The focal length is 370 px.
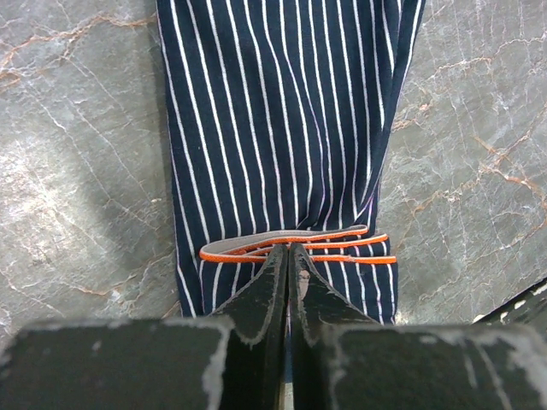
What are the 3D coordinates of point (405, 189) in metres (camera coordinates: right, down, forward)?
(0.068, -0.008, 0.187)

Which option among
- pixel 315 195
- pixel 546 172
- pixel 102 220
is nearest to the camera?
pixel 102 220

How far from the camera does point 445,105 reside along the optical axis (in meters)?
0.187

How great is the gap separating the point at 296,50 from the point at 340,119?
3.4cm

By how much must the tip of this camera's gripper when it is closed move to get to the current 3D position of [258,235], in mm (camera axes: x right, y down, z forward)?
(-12, -7, 3)

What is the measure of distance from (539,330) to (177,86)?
29.4 cm

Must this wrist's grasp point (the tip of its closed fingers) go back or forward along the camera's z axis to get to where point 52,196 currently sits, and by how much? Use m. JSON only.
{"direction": "back", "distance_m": 0.021}

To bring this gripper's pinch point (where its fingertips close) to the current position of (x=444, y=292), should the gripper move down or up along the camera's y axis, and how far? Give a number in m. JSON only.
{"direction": "down", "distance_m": 0.032}

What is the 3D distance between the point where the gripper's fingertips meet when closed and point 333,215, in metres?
0.029

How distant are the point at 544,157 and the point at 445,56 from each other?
0.350 feet

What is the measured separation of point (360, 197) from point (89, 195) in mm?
110

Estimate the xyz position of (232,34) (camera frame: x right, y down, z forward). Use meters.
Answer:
(-0.015, -0.062, 0.134)

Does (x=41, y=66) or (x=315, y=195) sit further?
(x=315, y=195)

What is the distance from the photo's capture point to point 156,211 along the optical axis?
14.2 cm

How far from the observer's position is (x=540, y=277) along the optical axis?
0.810 feet

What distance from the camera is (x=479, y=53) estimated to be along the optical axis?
19.0 centimetres

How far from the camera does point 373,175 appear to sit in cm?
16.8

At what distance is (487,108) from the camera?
19.9 cm

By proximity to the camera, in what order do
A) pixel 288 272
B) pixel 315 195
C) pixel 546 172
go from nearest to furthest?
pixel 288 272 < pixel 315 195 < pixel 546 172

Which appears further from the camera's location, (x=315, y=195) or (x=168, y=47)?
(x=315, y=195)

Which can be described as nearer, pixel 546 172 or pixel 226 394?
pixel 226 394

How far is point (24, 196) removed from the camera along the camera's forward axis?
125mm

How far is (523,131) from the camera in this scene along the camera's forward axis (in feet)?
0.701

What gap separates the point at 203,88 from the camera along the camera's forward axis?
136 millimetres

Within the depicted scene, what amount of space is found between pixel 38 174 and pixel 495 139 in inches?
8.76

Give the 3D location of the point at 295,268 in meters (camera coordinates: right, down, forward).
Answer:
(0.007, 0.019, 0.112)

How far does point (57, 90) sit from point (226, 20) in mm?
62
